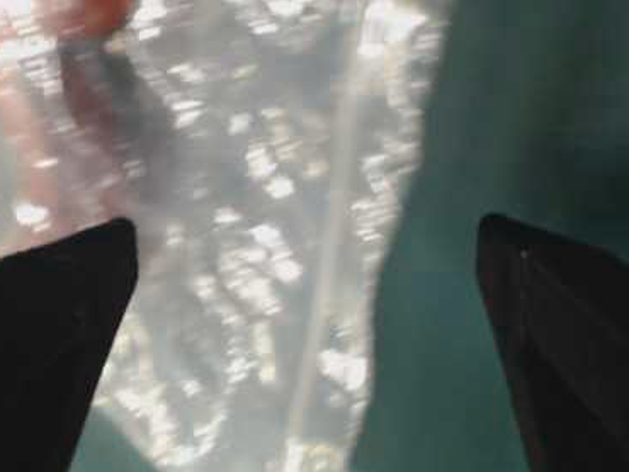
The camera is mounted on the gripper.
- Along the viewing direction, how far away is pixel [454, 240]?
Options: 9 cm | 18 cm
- 18 cm
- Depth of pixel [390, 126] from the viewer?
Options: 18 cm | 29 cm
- 18 cm
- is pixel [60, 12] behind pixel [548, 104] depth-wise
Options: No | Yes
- Yes
